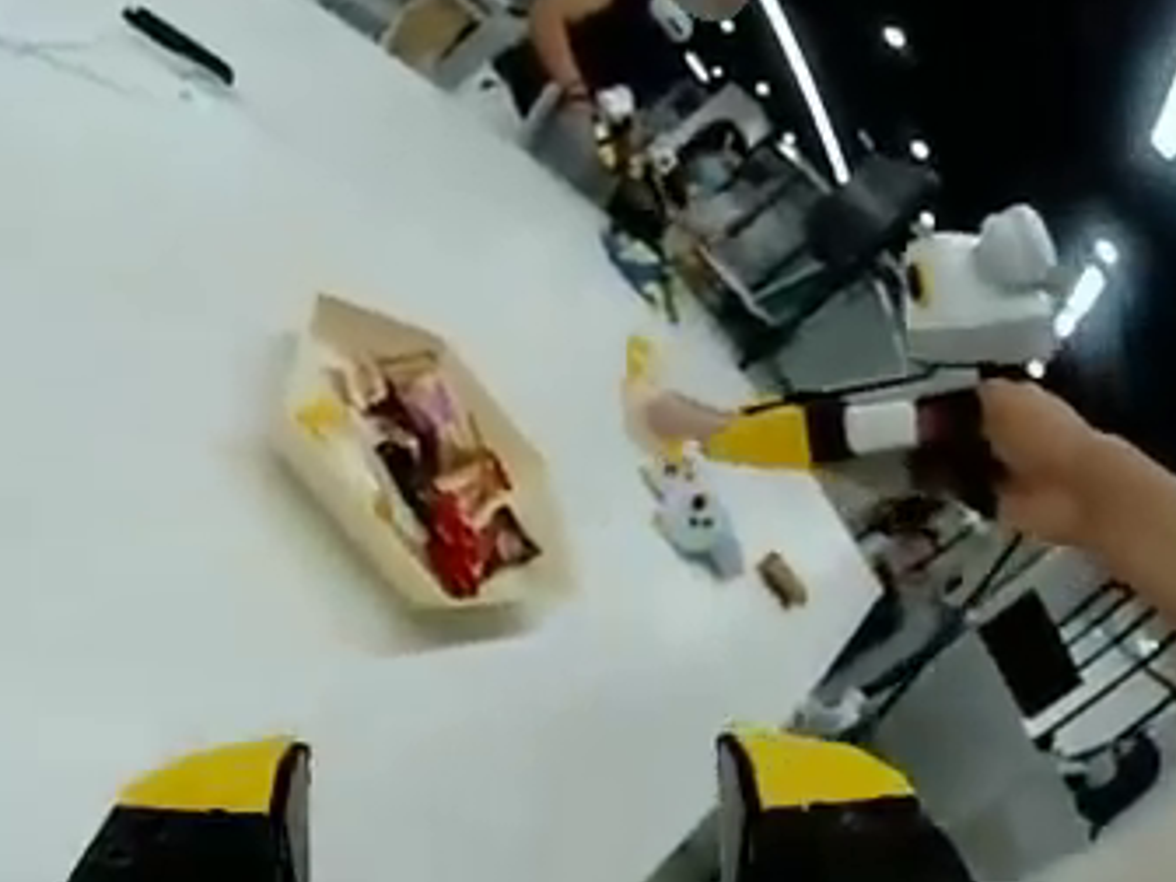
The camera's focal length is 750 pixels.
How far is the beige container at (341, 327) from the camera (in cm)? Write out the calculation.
Real span ≈ 21.3 cm
Edge pixels: (305, 332), (542, 608)
Span in pixels = √((542 - 305)² + (608 - 332)²) = 364 px
Distance = focal length × real span / span in pixels = 750 × 21.3 / 364 = 43.9 cm
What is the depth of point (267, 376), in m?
0.383
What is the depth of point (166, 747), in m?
0.206
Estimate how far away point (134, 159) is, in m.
0.405
